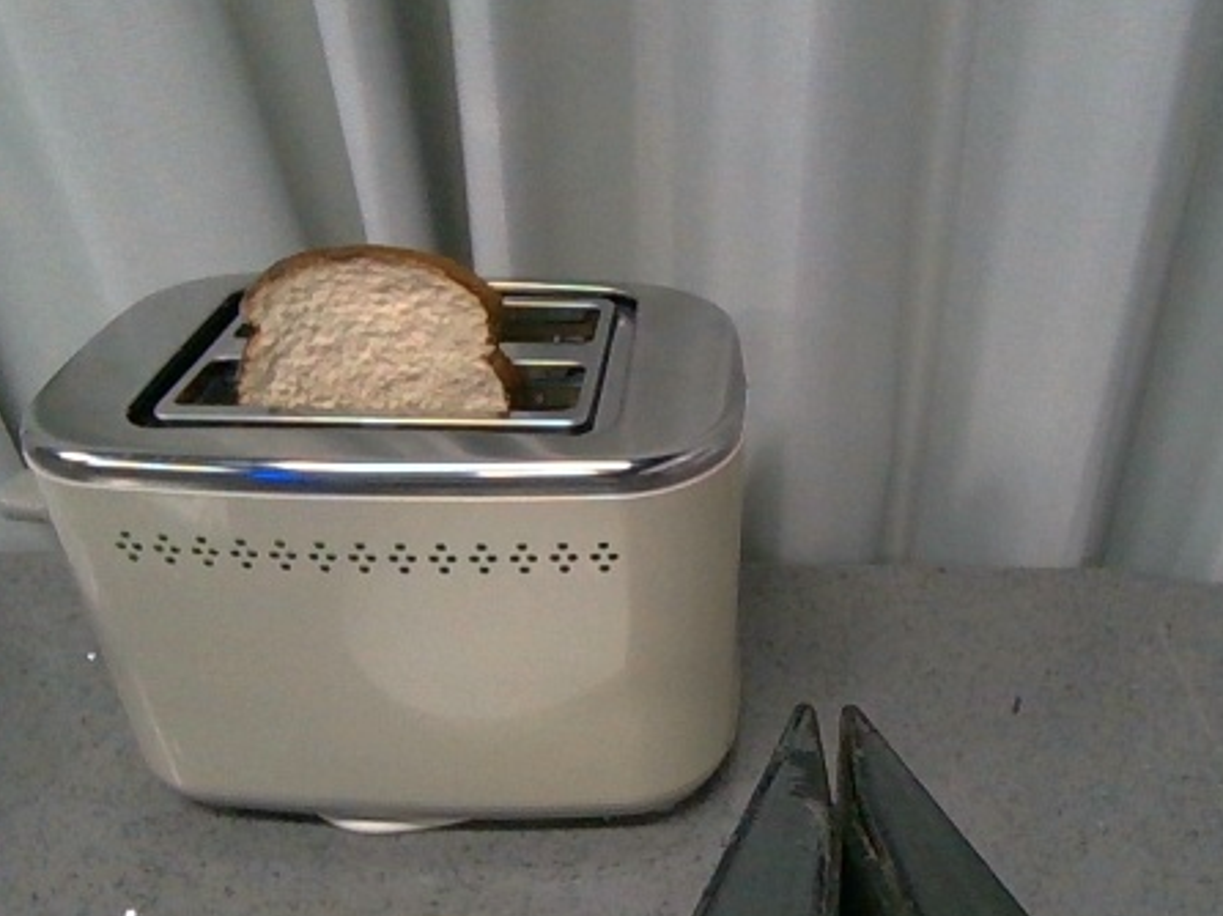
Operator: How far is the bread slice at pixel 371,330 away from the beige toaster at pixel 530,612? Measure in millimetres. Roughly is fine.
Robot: 115 millimetres.
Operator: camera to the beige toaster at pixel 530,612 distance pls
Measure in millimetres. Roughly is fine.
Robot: 379 millimetres.
